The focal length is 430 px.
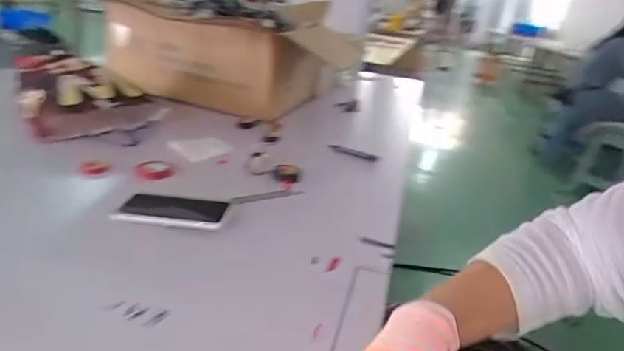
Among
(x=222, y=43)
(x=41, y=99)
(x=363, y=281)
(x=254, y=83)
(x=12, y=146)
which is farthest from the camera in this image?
(x=254, y=83)

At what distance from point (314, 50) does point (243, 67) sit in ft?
0.670

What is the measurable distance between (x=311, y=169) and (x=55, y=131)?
523 mm

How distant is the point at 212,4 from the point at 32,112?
474mm

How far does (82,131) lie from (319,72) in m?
0.689

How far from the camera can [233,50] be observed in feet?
3.716

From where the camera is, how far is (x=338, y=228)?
0.893m

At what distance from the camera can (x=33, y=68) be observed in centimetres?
91.1

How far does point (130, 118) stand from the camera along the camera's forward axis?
0.921 metres

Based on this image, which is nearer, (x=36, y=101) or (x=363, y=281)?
(x=363, y=281)

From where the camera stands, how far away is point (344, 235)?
89.4 centimetres

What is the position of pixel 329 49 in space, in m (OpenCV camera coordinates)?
(0.049, -0.366, 1.249)

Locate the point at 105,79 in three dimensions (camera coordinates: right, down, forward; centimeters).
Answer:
(-45.3, -21.0, 91.8)

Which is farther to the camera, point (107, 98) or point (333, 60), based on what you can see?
point (333, 60)

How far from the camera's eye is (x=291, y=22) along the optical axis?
1469mm

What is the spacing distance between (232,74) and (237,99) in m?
0.075

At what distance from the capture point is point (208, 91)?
114.7 centimetres

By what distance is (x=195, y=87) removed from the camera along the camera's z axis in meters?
1.122

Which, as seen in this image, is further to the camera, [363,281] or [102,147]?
[102,147]

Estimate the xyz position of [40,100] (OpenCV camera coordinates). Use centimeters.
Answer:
(-56.4, -15.5, 86.6)

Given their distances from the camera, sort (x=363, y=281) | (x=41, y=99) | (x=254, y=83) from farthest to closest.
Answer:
(x=254, y=83) > (x=41, y=99) > (x=363, y=281)

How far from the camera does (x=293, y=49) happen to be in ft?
3.745

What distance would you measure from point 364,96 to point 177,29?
3.139ft
